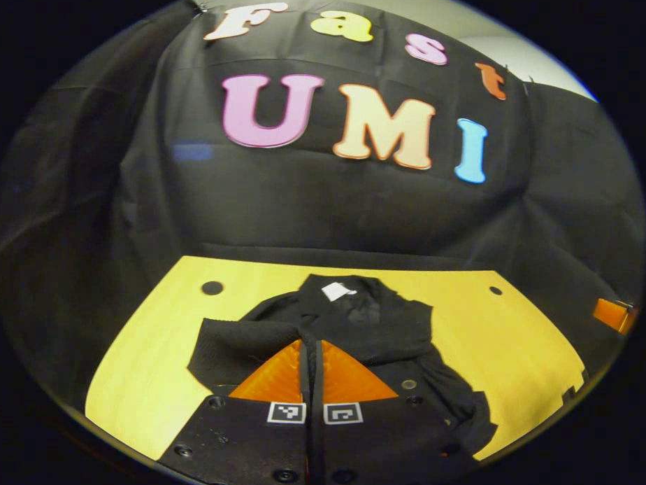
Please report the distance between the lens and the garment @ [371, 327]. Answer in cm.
about 37.7 cm
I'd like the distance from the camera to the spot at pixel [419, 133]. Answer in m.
about 0.569 m
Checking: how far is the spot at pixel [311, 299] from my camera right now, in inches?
about 16.8 in
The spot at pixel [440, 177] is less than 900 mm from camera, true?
yes
